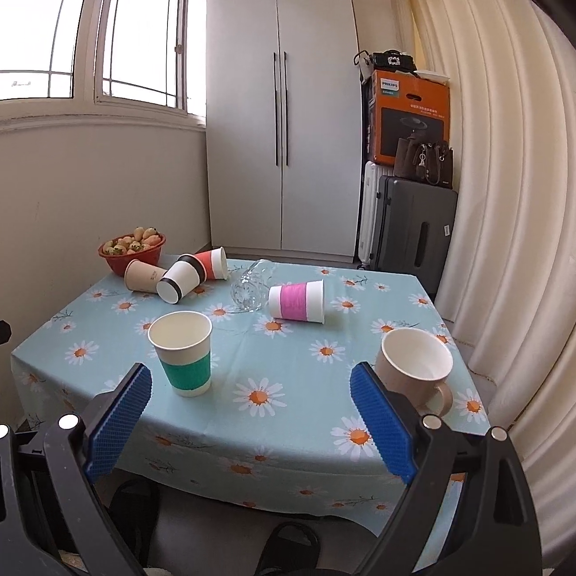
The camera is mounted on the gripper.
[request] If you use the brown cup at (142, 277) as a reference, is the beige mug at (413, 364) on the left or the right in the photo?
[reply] right
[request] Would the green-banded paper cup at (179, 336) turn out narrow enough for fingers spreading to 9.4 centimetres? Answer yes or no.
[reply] yes
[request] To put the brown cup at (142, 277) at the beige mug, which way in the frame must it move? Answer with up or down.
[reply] down
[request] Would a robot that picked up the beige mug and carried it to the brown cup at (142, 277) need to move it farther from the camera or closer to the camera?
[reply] farther
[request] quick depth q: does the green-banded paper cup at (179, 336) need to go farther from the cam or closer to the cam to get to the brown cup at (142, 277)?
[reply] farther
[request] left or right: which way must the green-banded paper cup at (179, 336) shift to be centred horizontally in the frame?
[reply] right
